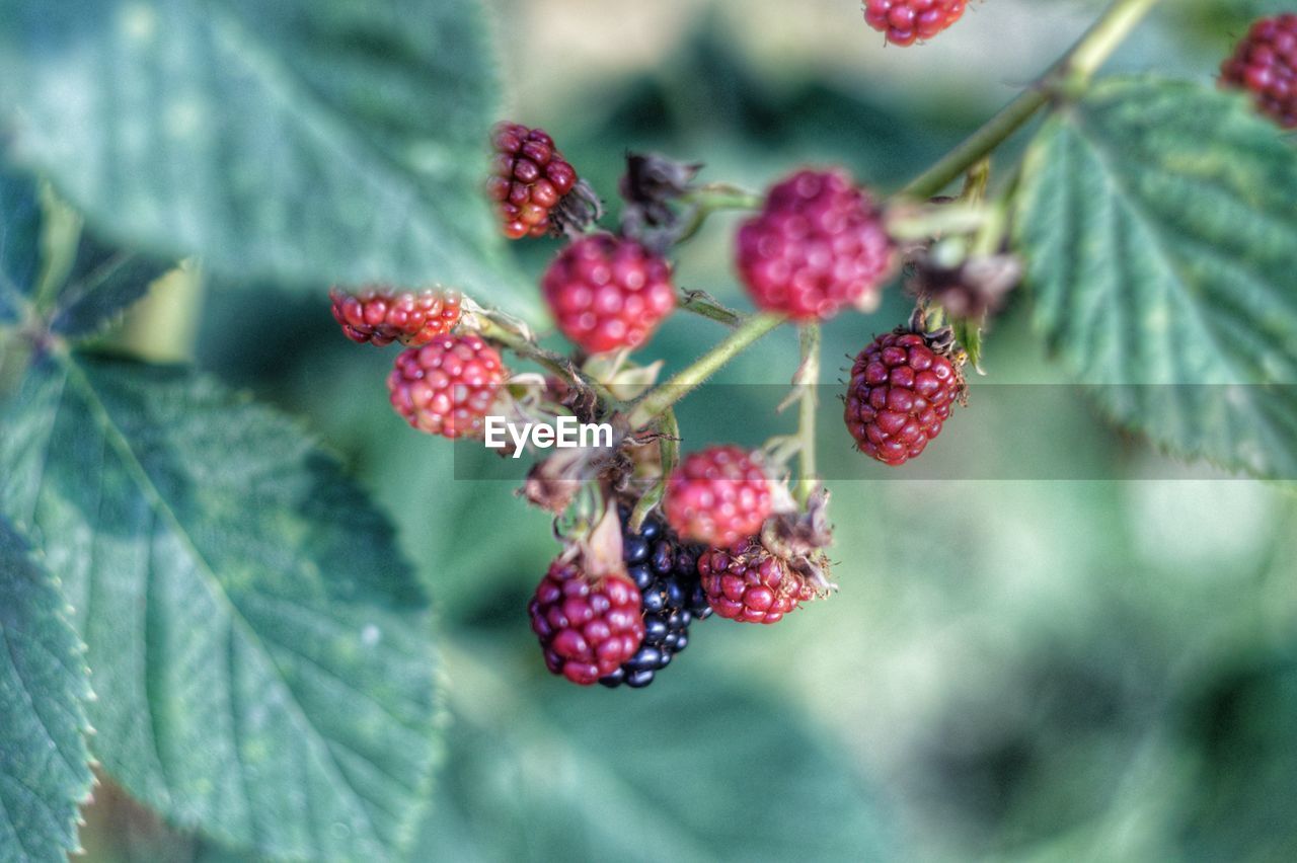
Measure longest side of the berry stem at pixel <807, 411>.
I make the berry stem at pixel <807, 411> about 1.8 centimeters.

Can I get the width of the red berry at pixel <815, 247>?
About 1.3 centimeters, judging by the image.

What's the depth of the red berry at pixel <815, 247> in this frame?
It's 13.0 centimeters away.

